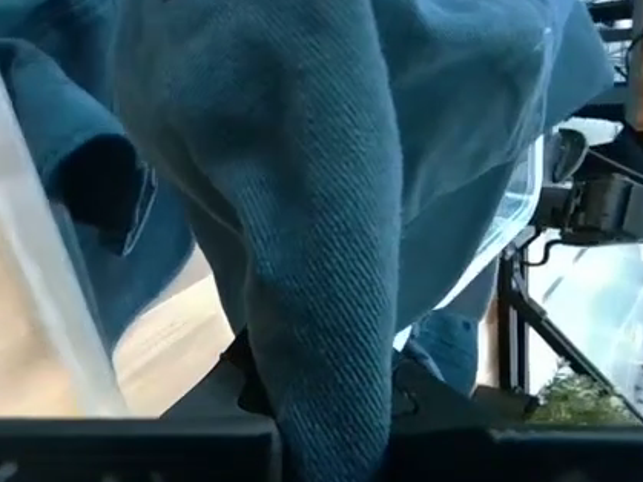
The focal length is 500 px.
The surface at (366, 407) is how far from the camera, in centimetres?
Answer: 7 cm
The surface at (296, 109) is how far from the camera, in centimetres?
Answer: 7 cm
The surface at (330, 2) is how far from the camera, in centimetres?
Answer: 7 cm
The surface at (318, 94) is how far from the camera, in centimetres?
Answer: 7 cm
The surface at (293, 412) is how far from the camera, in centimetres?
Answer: 6 cm
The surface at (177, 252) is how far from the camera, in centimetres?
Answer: 33 cm
